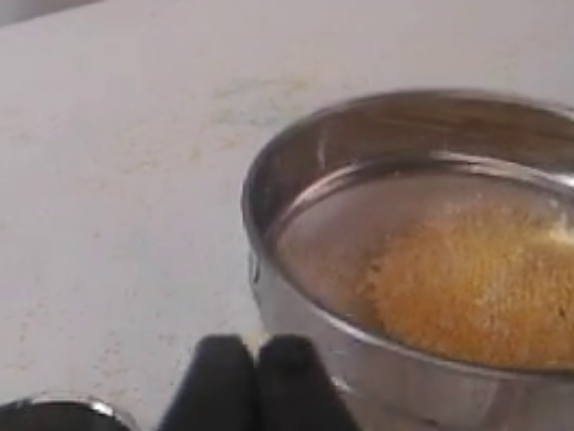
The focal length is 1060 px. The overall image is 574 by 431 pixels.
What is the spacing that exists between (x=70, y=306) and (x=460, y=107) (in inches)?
8.51

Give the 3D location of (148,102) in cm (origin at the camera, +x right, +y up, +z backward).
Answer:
(-8.4, 6.8, -63.6)

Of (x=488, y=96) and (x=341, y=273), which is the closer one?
(x=341, y=273)

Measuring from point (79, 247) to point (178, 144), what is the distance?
104 mm

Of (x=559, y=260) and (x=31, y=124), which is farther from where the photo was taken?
(x=31, y=124)

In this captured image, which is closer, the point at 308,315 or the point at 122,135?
the point at 308,315

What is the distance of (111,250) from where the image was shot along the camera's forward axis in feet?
1.699

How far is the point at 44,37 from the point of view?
2.323 ft

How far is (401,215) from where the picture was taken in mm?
524

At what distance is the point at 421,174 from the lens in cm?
55.0

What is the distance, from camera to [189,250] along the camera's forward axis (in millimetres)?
518

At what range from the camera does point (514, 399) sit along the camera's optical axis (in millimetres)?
375

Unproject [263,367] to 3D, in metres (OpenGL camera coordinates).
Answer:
(-0.002, -0.015, -0.108)

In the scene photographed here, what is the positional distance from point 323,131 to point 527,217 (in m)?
0.107

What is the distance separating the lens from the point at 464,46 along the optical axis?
0.696 metres

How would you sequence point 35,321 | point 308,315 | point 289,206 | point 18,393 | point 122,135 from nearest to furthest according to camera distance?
1. point 308,315
2. point 18,393
3. point 35,321
4. point 289,206
5. point 122,135

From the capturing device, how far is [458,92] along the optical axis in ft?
1.767

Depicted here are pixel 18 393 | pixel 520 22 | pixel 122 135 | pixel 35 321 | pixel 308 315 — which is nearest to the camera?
pixel 308 315

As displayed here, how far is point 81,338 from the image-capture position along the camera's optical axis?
46.6 cm

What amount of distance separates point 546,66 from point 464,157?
0.507 feet

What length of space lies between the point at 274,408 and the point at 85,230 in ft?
1.456

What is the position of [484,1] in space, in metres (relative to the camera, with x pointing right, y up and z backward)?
(0.139, 0.152, -0.752)

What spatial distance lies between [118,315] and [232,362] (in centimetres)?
37.8
